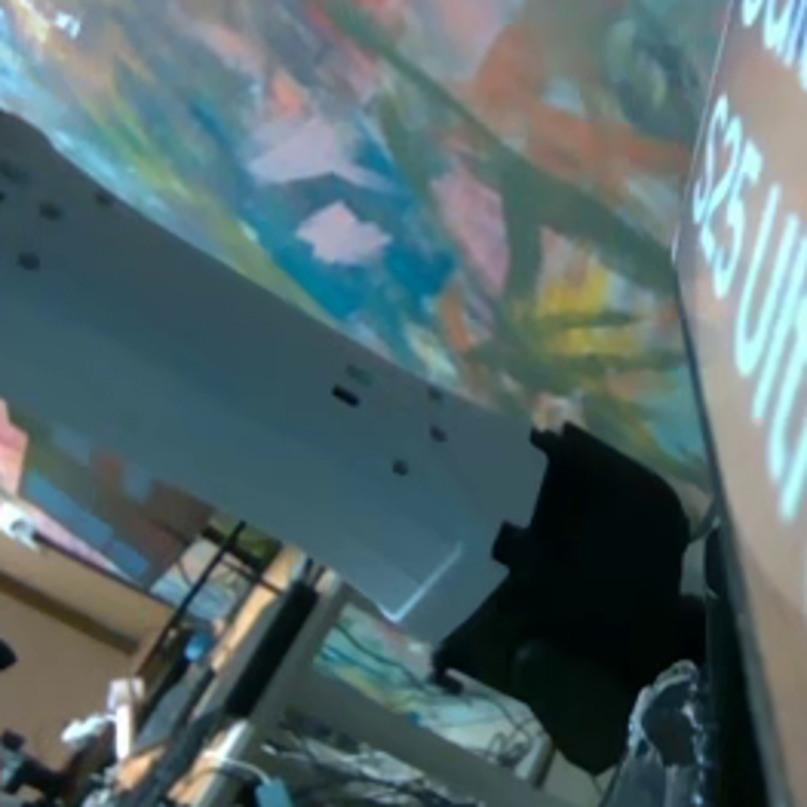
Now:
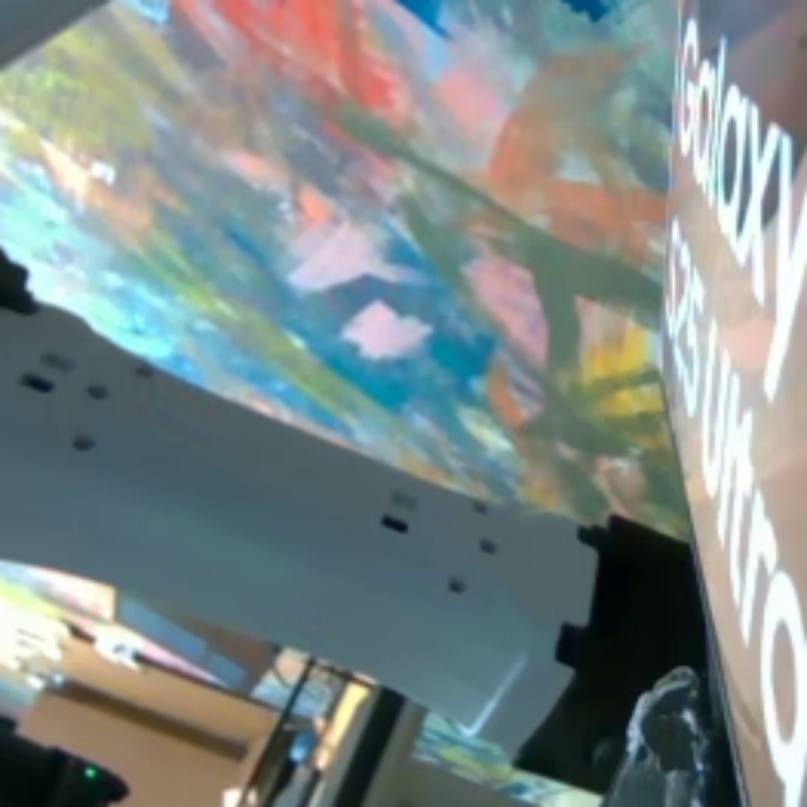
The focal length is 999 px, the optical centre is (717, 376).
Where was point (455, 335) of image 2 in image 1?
[414, 249]
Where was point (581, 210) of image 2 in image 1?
[561, 139]
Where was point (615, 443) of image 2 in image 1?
[560, 381]
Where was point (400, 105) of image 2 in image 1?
[391, 3]
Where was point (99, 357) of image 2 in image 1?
[58, 176]
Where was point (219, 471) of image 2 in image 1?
[168, 312]
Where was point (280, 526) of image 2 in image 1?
[225, 378]
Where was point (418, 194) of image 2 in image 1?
[397, 98]
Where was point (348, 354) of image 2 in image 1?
[300, 253]
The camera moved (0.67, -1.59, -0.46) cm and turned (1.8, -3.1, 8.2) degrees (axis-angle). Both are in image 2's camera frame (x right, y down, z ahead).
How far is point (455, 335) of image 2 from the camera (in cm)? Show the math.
Same point in image 1: (414, 249)
Lens distortion: small
Without the rotation = (414, 249) rotated by (-1.8, 3.1, -8.2) degrees = (460, 322)
Parallax in y = 322 - 335 = -13 px
Pixels from centre = 322 - 376 = -54 px
Depth = (focal length * move down - pixels from centre * move ahead) / parallax = (999 * (-1.59) - (-54) * (-0.46)) / (-13) = (-1588.41 - 24.84) / (-13) = -1613.25 / (-13) = 124.1 cm
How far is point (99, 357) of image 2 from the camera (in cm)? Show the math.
Same point in image 1: (58, 176)
Lens distortion: too large to triangulate
Estimated depth ~ 29.6 cm
